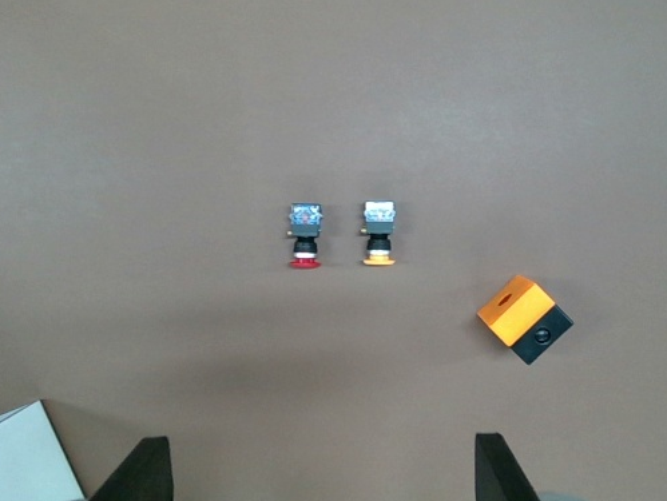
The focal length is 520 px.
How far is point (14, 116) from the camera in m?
0.666

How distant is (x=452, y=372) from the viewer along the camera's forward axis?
65.7 cm

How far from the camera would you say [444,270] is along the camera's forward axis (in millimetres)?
645

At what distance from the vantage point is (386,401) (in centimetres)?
66.7

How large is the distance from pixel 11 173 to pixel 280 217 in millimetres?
349

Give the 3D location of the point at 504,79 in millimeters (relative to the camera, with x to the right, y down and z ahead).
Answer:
(207, -207, 616)

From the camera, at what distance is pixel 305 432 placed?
679mm

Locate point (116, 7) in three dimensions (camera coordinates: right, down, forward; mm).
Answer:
(-264, -297, 642)

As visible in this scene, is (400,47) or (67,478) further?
(67,478)

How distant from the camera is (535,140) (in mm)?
621

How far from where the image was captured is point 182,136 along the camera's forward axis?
65.4cm

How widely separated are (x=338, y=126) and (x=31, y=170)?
0.396 metres

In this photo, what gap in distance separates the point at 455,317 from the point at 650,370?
260mm

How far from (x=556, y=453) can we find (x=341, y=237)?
0.399m

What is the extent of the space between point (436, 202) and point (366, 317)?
0.169 m

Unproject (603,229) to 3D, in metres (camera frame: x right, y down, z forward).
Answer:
(0.335, -0.027, 0.625)

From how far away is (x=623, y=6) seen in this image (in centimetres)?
59.7

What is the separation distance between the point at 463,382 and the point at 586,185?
0.292 metres

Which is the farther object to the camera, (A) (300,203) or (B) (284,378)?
(B) (284,378)

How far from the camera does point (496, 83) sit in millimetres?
617

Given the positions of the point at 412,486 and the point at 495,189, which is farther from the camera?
the point at 412,486
